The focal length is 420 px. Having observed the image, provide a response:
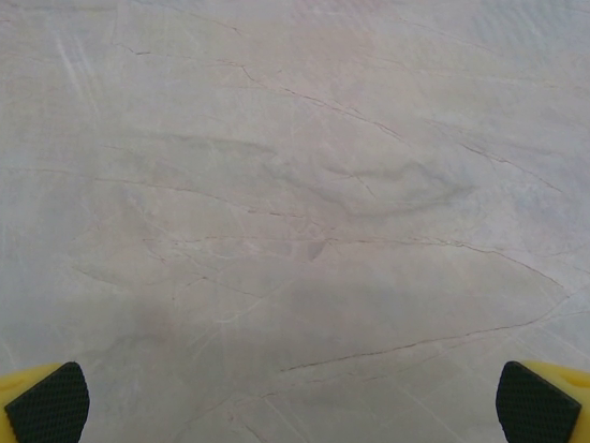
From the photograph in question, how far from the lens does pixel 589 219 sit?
194mm

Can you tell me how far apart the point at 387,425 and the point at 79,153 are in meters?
0.187

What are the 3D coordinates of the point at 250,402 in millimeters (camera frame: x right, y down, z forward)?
(-15, 61, 141)

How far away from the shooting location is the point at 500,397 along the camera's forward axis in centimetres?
9.3

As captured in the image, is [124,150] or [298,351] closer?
[298,351]

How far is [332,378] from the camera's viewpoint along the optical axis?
0.147 metres

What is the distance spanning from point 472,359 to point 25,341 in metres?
0.163

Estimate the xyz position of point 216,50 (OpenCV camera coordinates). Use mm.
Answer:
(-50, -109, 269)

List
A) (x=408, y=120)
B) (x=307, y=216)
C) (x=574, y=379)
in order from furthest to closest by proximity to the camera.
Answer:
(x=408, y=120) → (x=307, y=216) → (x=574, y=379)

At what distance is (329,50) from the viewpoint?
0.890ft

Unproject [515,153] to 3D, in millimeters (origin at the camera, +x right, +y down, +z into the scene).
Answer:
(114, -35, 219)

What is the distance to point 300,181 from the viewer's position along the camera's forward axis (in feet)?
0.664

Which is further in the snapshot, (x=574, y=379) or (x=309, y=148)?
(x=309, y=148)

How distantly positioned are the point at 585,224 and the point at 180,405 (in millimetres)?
188

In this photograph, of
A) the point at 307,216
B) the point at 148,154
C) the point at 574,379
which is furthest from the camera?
the point at 148,154

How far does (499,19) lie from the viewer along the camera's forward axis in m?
0.302

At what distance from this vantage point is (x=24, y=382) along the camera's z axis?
0.078 meters

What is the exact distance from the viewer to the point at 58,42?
0.270 metres

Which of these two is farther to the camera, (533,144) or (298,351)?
(533,144)

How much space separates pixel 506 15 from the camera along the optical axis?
307 mm

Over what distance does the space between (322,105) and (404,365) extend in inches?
5.82

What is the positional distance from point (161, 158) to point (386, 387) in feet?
0.484

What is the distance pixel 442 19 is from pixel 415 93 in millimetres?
94
